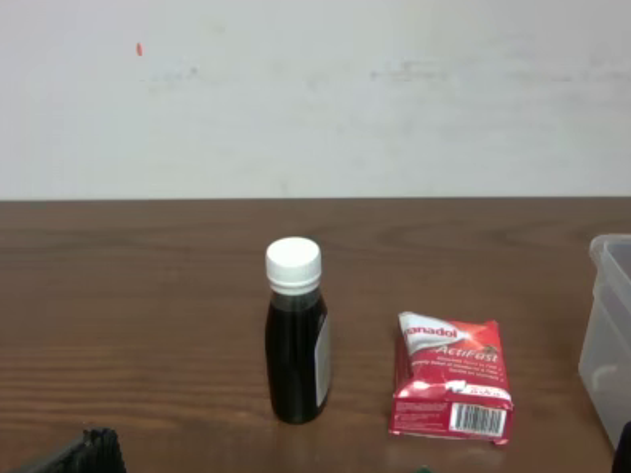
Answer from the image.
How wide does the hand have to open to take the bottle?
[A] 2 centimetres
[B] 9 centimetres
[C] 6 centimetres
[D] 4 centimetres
D
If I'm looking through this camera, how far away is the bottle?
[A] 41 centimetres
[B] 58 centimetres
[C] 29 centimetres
C
